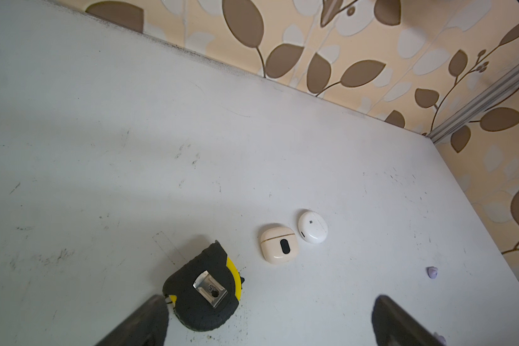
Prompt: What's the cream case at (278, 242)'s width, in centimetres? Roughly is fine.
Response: The breadth of the cream case at (278, 242) is about 5 centimetres.

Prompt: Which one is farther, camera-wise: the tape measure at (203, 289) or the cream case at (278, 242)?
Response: Seen from the camera, of the tape measure at (203, 289) and the cream case at (278, 242) the further one is the cream case.

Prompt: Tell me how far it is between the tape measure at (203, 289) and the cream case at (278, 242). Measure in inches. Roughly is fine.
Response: Taking depth into account, the tape measure at (203, 289) and the cream case at (278, 242) are 4 inches apart.

